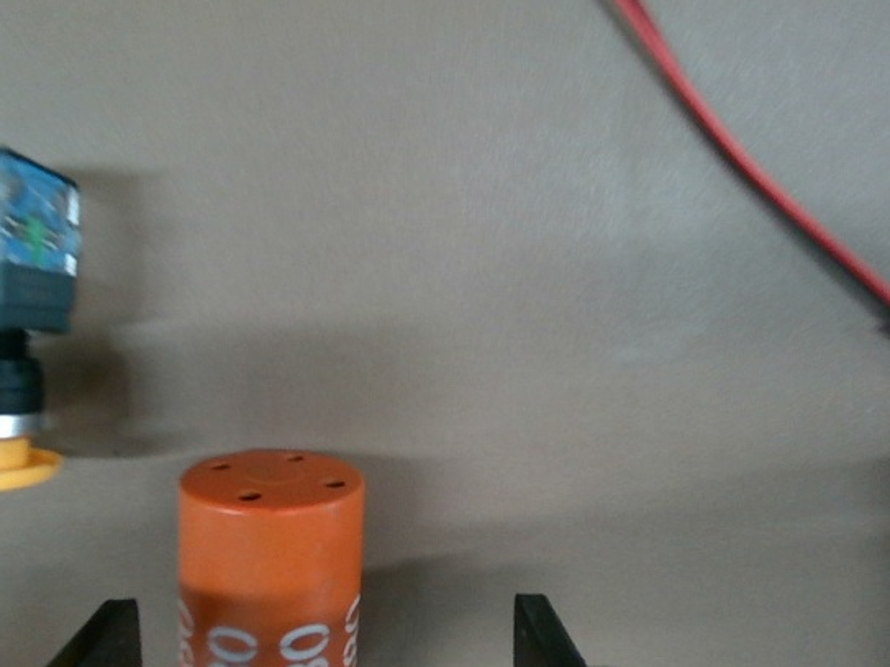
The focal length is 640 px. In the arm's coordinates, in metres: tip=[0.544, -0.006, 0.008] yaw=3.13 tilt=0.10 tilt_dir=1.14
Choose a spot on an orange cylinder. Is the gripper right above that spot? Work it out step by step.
Orange cylinder: pixel (269, 518)
Spot straight below the gripper: (330, 611)
Error right in the picture ≈ -0.008 m
Error up in the picture ≈ 0.038 m
Picture right, in the arm's axes = (cos(yaw), sin(yaw)) = (cos(3.13), sin(3.13)) = (-1.000, 0.012)
Picture up, in the arm's axes = (-sin(yaw), cos(yaw)) = (-0.012, -1.000)
Move = error right · picture right + error up · picture up = -0.008 · (-1.000, 0.012) + 0.038 · (-0.012, -1.000) = (0.008, -0.038) m
Goal = tip + move = (0.544, -0.006) + (0.008, -0.038) = (0.552, -0.044) m
Length of the move = √(0.008² + (-0.038)²) = 0.039 m
Lined up (within 0.02 m)? 0.039 ≥ 0.02, so no
